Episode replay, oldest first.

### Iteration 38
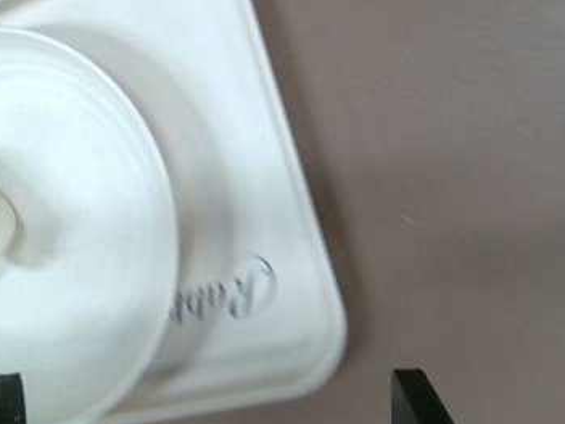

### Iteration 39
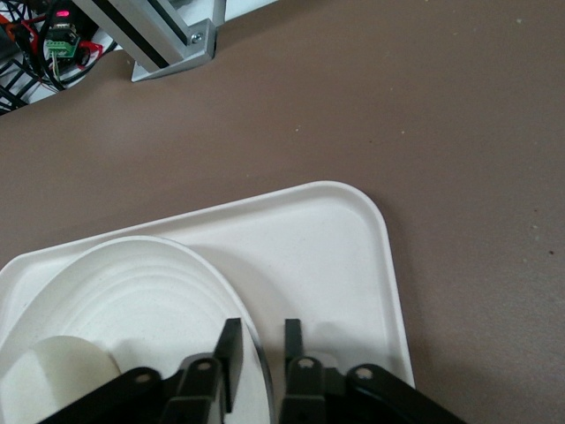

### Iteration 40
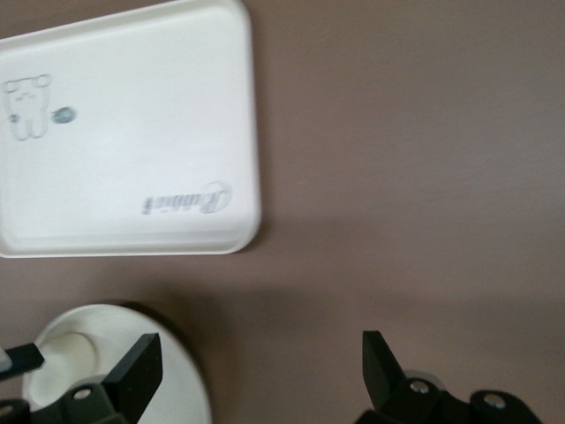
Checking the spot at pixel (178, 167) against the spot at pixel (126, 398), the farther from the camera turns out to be the spot at pixel (178, 167).
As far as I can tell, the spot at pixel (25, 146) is 34.3cm from the camera.
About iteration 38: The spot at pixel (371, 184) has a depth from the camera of 26.8cm.
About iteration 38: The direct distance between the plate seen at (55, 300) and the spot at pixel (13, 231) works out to 4.1cm.
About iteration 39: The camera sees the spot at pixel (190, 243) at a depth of 21.3cm.
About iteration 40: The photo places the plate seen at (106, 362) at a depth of 32.6cm.
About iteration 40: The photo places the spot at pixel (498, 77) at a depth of 24.2cm.
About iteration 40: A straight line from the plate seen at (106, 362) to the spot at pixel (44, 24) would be 33.9cm long.
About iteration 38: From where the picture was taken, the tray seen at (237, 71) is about 27.3cm away.
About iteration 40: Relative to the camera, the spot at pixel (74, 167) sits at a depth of 32.9cm.
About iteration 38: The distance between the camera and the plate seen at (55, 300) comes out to 31.5cm.
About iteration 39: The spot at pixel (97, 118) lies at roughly 31.2cm from the camera.
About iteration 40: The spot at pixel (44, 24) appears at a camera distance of 33.7cm.
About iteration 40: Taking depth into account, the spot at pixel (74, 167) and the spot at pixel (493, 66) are 36.9cm apart.
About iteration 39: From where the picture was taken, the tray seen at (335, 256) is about 17.3cm away.
